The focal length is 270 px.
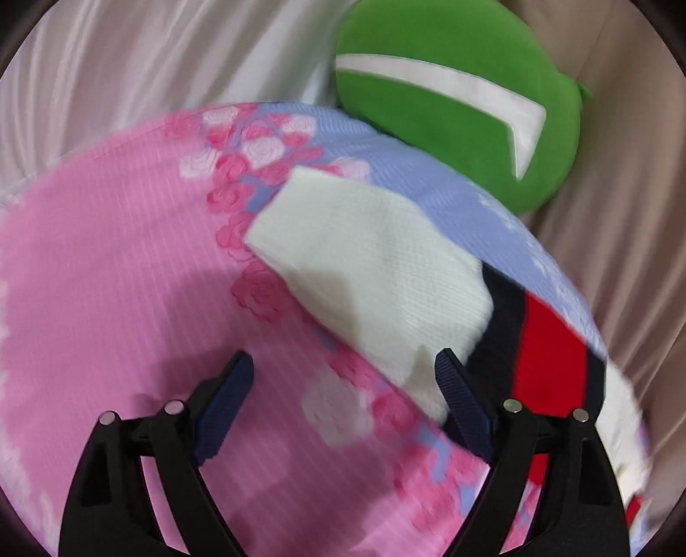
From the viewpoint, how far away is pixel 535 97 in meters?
0.173

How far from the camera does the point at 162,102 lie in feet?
0.551

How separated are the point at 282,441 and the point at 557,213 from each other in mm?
409

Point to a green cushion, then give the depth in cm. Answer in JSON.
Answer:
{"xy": [452, 98], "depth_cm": 20.3}

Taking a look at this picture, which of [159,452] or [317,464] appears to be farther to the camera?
[317,464]

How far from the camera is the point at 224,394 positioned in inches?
3.23

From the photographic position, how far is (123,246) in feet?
0.389

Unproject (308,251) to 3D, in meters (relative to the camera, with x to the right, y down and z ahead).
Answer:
(-0.020, -0.016, 0.156)

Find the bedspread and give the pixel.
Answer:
[105, 279]

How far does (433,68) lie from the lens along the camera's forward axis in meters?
0.191

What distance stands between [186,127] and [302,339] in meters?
0.212

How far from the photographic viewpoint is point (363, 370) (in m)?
0.133

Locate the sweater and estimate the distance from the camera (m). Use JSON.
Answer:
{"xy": [378, 275], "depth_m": 0.162}

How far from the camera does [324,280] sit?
0.150 metres

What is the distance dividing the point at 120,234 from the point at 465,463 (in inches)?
10.02

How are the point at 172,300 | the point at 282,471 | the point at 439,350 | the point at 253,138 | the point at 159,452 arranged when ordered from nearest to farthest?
the point at 159,452
the point at 282,471
the point at 172,300
the point at 439,350
the point at 253,138

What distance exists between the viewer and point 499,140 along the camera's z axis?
21.5cm

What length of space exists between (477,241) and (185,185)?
23.3 centimetres

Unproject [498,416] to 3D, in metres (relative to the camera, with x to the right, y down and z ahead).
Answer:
(0.051, 0.045, 0.067)

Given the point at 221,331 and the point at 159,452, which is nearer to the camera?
the point at 159,452
